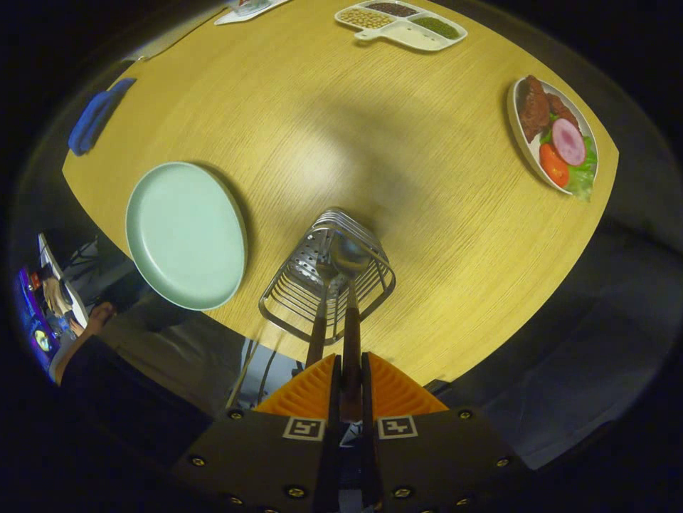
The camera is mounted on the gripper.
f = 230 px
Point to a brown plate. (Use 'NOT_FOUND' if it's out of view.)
NOT_FOUND
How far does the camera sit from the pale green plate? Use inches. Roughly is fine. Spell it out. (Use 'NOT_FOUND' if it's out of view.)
Ten inches
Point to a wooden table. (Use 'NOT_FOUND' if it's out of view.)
(x=435, y=214)
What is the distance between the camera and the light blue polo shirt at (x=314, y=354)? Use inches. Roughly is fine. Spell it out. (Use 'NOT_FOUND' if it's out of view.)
NOT_FOUND
